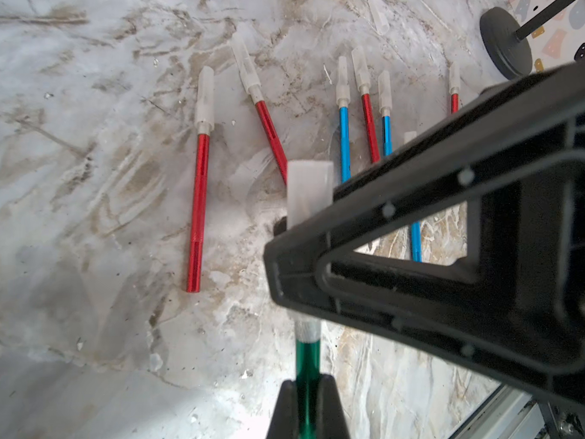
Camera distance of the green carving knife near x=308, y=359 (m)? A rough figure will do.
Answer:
0.08 m
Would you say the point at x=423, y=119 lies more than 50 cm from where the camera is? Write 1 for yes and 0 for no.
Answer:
0
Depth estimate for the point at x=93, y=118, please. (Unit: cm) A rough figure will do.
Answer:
17 cm
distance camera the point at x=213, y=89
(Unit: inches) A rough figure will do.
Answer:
8 in
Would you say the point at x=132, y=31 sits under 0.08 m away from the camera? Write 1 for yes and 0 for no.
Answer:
0
